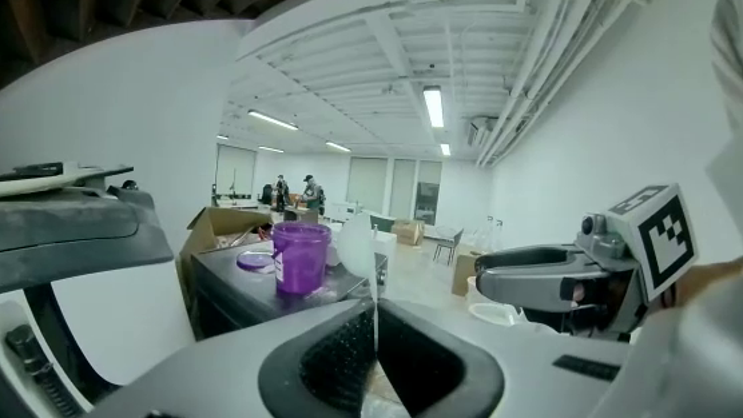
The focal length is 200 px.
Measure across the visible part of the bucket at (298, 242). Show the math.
Physical size ≈ 13.3 cm
Edge pixels: (274, 258), (325, 258)
Apparent size = 325 - 274 = 51 px
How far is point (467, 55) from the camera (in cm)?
169.0
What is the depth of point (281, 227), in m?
0.571
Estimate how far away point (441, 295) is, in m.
2.677
